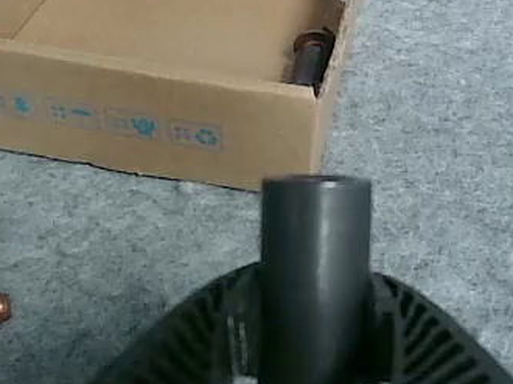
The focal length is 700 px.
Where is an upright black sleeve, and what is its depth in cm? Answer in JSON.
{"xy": [316, 261], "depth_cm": 11.7}
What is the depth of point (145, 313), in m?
0.224
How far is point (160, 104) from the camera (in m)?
0.238
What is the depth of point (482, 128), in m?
0.298
